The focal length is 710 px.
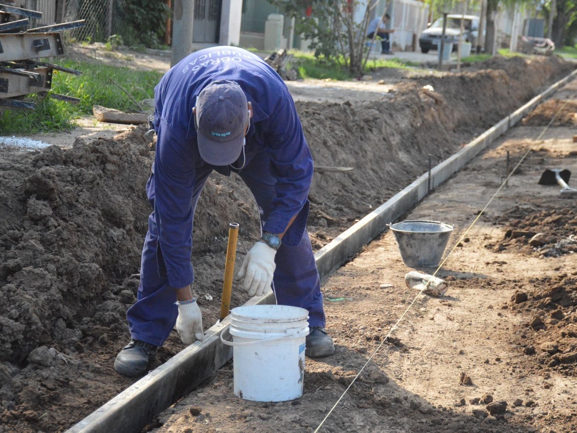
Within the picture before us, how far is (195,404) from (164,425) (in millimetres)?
271

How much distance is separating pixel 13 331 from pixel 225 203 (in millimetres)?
2452

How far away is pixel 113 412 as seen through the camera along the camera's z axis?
3238 mm

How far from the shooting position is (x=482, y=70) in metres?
21.1

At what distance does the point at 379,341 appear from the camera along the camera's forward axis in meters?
4.59

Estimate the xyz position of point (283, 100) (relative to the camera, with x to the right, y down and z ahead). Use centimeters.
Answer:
(-2, -57, 349)

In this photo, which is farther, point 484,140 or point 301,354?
point 484,140

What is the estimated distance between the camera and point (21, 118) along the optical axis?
692 cm

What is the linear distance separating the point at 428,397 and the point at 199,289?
1.88 m

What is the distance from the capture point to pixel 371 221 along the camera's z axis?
278 inches

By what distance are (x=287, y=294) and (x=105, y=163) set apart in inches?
74.0

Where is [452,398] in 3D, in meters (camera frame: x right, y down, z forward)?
(0.89, 0.99, 3.87)

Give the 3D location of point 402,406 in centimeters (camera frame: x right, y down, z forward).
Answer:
(60, 100, 375)

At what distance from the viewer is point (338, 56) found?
1820 centimetres

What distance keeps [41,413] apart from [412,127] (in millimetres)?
9056

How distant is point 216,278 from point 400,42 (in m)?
36.8

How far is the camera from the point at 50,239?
445 cm

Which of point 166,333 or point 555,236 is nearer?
point 166,333

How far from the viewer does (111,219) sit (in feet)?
16.6

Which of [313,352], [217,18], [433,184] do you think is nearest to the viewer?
[313,352]

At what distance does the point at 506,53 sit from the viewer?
4083 centimetres

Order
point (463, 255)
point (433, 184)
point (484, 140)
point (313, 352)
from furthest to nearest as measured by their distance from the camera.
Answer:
point (484, 140) > point (433, 184) > point (463, 255) > point (313, 352)

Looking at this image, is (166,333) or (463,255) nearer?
(166,333)
